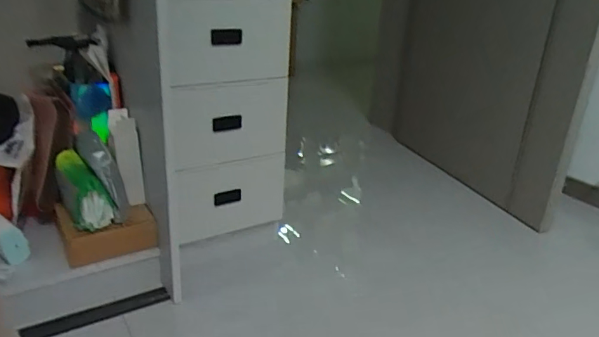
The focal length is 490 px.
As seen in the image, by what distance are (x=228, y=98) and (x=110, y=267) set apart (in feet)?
1.547

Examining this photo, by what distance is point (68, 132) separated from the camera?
1160 millimetres

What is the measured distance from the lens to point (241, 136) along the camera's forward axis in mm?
1144

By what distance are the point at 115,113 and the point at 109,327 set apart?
0.482m

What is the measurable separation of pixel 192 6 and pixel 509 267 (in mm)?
1091

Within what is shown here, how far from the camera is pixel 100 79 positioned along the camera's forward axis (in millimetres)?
1279

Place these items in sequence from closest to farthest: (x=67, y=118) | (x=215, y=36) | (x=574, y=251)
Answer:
(x=215, y=36)
(x=67, y=118)
(x=574, y=251)

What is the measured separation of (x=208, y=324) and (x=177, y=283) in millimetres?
122

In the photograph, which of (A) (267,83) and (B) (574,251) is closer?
(A) (267,83)

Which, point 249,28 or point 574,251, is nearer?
point 249,28

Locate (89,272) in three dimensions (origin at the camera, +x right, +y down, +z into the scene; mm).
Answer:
(-473, 235, 1098)

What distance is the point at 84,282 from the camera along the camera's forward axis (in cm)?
109.6

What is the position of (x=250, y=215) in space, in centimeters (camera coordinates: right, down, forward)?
(-12.5, 11.8, 123.7)

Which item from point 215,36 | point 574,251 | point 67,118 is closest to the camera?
point 215,36

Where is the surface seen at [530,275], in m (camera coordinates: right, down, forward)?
(0.636, 0.297, 1.343)

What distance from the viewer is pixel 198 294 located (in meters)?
1.181

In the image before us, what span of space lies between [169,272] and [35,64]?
0.738 m

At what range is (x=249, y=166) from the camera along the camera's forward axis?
118.8 centimetres

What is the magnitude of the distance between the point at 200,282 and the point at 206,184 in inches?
10.24

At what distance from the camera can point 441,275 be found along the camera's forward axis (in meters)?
1.391

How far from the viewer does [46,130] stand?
1.191 meters

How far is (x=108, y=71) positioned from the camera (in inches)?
47.60

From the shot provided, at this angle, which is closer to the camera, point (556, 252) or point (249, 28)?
point (249, 28)
